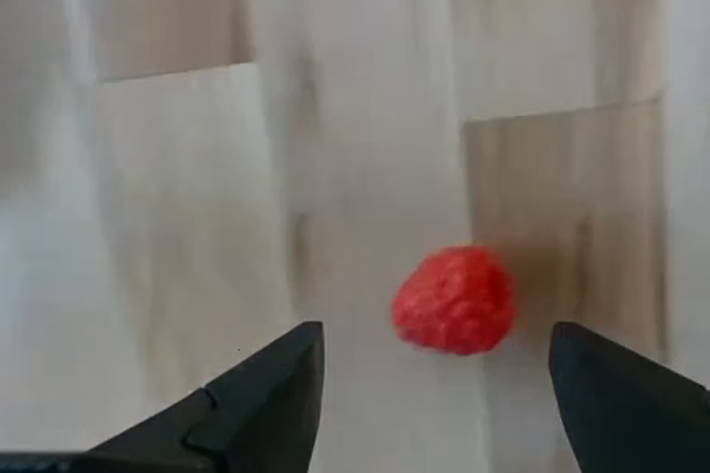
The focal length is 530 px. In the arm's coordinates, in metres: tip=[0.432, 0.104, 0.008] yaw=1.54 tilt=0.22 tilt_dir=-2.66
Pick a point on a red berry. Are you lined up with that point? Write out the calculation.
Red berry: at (452, 300)
Where the gripper would land: (449, 349)
Offset right in the image ~ 0.001 m
Offset up in the image ~ 0.011 m
Image right, in the arm's axes = (cos(yaw), sin(yaw)) = (cos(1.54), sin(1.54)) = (0.031, 1.000)
Image up, in the arm's axes = (-sin(yaw), cos(yaw)) = (-1.000, 0.031)
Move = offset right * image right + offset up * image up = 0.001 * (0.031, 1.000) + 0.011 * (-1.000, 0.031) = (-0.011, 0.001) m
Target = tip + move = (0.432, 0.104) + (-0.011, 0.001) = (0.421, 0.105) m
Distance to move = sqrt((-0.011)**2 + 0.001**2) = 0.011 m
Lined up (within 0.02 m)? 0.011 < 0.02, so yes
